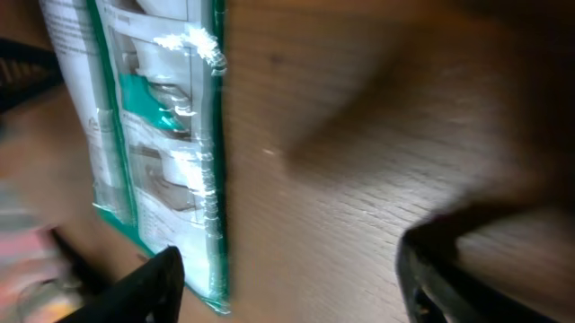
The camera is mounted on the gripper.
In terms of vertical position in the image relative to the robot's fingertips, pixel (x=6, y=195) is further up.
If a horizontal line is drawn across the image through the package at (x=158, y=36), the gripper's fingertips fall below it.
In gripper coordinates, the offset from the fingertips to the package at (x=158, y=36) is 5 centimetres to the left, 7 centimetres up and 6 centimetres forward.
